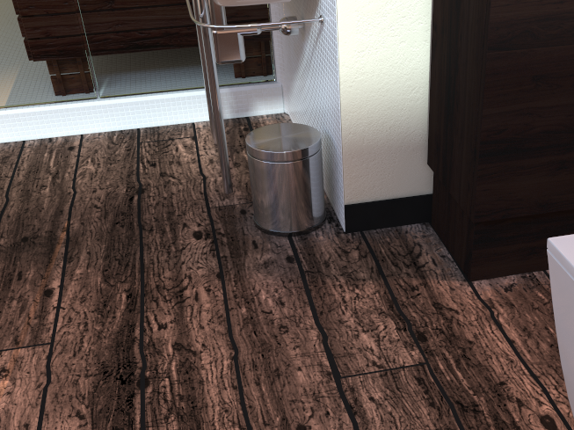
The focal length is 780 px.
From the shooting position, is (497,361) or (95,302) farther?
(95,302)

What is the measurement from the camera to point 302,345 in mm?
1855

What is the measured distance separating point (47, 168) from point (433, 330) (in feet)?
5.23

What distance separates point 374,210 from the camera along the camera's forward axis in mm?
2262

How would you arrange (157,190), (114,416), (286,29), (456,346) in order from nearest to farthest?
(114,416) < (456,346) < (286,29) < (157,190)

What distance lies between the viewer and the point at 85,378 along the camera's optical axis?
1808 millimetres

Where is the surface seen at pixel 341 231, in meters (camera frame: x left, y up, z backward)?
(-0.16, -0.05, -2.30)

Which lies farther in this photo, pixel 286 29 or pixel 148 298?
pixel 286 29

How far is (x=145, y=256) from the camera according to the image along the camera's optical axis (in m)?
2.25

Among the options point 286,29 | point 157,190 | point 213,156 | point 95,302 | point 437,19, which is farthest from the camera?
point 213,156

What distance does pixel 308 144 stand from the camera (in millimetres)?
2174

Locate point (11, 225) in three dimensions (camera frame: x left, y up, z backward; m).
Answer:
(0.84, -0.03, -2.46)

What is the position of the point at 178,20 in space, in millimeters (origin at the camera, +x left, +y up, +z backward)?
(401, 719, -2934)

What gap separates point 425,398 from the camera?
1.67 meters

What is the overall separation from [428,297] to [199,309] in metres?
0.59

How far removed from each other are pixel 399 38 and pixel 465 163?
38 centimetres

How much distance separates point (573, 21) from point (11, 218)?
1758mm

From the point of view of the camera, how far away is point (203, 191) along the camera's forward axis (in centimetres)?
259

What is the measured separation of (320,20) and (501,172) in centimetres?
65

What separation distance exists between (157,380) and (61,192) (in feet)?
3.52

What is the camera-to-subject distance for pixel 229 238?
231 centimetres

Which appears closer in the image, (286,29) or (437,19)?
(437,19)

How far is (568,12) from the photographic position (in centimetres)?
163
